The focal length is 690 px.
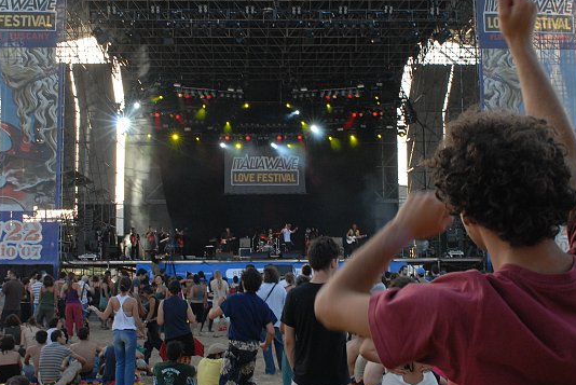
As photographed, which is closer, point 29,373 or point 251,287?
point 251,287

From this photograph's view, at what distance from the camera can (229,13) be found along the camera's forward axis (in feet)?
60.6

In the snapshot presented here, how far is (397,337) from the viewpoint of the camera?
1.11 metres

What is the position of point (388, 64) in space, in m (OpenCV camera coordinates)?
(3.37, -4.30, 23.05)

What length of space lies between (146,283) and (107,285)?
108 inches

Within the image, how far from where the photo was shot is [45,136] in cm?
1692

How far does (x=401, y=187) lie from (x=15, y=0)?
1505cm

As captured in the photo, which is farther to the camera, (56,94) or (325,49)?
(325,49)

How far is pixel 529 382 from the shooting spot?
107 cm

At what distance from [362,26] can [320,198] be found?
26.7 ft

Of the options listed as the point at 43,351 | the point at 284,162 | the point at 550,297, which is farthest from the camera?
the point at 284,162

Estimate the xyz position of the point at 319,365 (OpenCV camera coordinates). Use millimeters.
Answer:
(199, 1080, 4344)

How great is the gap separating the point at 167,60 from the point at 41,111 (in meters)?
6.89

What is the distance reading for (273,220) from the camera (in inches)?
999

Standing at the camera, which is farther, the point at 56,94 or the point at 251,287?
the point at 56,94

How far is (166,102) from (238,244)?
18.6ft

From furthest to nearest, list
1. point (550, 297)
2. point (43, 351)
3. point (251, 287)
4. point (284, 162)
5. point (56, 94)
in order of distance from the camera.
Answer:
point (284, 162) > point (56, 94) > point (43, 351) > point (251, 287) > point (550, 297)

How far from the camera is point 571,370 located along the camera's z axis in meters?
1.07

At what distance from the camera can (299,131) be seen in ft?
81.3

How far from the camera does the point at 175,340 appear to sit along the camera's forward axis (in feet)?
26.3

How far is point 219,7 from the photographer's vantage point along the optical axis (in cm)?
2036

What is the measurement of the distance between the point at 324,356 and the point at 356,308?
3.30 meters

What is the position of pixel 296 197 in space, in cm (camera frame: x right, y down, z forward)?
(30, 20, 2543)
